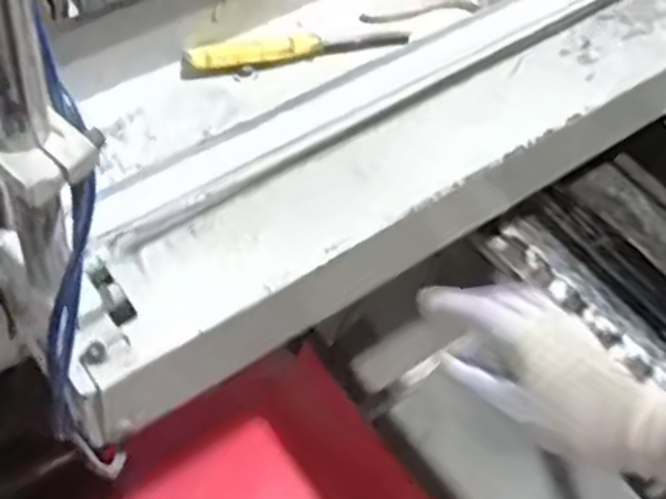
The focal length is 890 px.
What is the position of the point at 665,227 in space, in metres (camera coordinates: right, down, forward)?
(0.364, -0.024, 1.027)

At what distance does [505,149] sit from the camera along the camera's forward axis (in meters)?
0.752

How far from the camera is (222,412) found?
1450mm

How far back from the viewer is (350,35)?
34.46 inches

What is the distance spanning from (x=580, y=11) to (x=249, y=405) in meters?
0.820

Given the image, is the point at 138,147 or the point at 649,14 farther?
the point at 649,14

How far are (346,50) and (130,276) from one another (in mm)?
341

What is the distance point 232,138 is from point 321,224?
12.5 centimetres

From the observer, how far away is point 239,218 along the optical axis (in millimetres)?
672

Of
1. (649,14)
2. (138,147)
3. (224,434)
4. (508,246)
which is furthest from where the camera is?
(224,434)

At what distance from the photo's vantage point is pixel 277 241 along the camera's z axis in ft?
2.187

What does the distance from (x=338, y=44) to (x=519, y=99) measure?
0.586ft

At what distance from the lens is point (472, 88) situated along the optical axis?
2.644 feet

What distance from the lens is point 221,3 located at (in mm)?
795

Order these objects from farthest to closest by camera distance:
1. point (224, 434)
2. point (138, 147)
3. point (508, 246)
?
1. point (224, 434)
2. point (508, 246)
3. point (138, 147)

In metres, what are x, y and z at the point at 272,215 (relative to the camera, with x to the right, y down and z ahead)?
(-0.047, -0.026, 0.679)

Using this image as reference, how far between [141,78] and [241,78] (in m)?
0.091

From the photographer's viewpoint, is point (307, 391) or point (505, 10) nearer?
point (505, 10)

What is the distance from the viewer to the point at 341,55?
2.736 feet

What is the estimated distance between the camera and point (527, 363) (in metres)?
0.539

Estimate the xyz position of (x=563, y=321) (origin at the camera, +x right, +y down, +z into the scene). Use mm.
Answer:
(143, 46, 576)

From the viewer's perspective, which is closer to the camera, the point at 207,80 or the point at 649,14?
the point at 207,80

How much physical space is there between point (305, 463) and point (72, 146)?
1069mm
